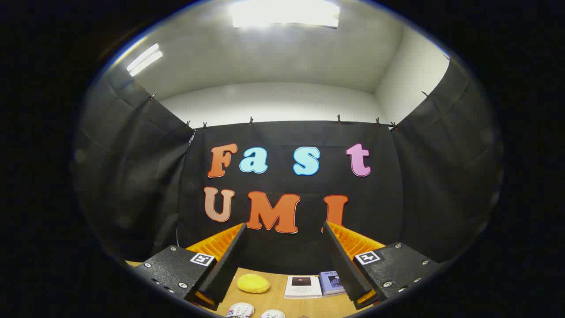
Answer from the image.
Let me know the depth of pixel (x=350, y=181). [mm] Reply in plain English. It's 875 millimeters away.
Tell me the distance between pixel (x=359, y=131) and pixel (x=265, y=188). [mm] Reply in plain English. Approximately 878 millimeters.
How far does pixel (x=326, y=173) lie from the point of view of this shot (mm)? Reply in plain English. Close to 933 millimeters.
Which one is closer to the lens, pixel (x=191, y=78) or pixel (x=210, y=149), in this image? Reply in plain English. Pixel (x=210, y=149) is closest.
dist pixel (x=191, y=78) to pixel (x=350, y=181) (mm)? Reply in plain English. Around 3357 millimeters, point to point.
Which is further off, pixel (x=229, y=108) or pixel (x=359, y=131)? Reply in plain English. Farther: pixel (x=229, y=108)
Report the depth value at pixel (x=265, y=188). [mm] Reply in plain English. Roughly 979 millimeters.
